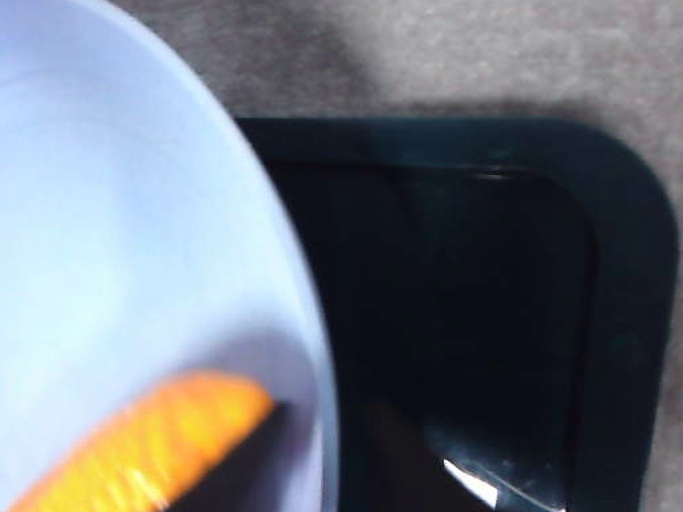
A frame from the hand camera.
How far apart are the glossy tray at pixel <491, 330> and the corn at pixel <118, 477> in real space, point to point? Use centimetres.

About 7.8cm, straight-line.

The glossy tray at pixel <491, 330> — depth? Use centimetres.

12.2cm or so.

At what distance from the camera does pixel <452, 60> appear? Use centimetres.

The depth is 12.7cm.

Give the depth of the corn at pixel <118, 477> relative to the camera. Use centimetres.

Roughly 11.2cm from the viewpoint.

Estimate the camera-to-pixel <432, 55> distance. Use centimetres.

Depth: 12.8cm.

